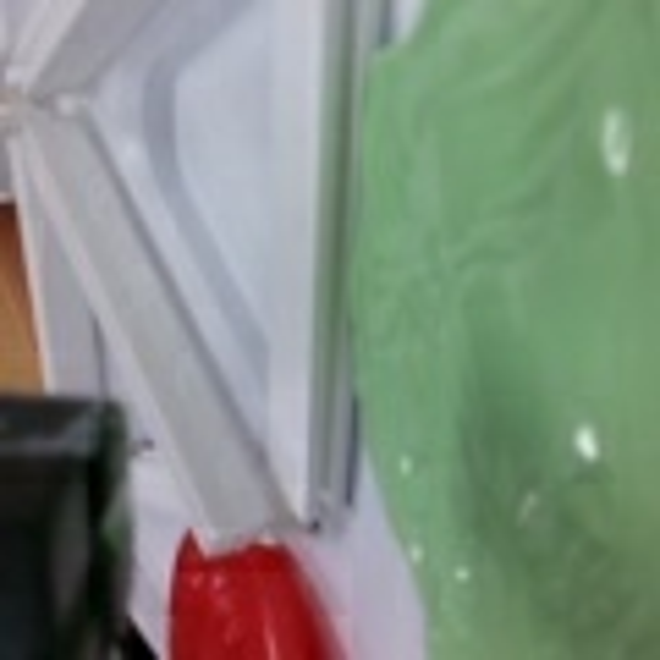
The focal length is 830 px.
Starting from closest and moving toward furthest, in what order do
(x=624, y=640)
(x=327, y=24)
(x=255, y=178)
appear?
1. (x=624, y=640)
2. (x=327, y=24)
3. (x=255, y=178)

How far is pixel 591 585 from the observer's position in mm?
67

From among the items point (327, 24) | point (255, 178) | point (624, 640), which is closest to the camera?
point (624, 640)

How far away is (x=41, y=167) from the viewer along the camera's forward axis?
142 mm

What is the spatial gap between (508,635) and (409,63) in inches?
2.15

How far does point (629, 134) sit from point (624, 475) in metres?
0.024

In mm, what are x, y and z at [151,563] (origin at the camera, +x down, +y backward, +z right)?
(54, -218, -54)

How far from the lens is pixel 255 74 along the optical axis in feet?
0.379

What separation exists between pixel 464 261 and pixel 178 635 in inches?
5.20

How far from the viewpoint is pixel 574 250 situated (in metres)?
0.060

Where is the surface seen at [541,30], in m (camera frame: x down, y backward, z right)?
(-0.023, -0.060, 0.013)

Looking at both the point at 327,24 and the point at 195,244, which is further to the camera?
the point at 195,244

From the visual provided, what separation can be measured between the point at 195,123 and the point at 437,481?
0.248ft

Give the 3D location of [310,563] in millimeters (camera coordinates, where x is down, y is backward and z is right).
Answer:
(35, -140, -8)

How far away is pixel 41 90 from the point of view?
0.144 metres

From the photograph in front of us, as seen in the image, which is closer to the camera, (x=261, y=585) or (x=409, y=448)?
(x=409, y=448)

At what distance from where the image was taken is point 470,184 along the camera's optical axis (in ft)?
0.235

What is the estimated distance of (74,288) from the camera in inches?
6.69

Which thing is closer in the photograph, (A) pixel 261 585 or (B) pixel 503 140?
(B) pixel 503 140

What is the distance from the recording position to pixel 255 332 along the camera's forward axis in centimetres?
13.1

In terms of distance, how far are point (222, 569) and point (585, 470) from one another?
104mm

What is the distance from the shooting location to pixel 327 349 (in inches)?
4.13

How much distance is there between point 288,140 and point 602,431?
0.168 ft
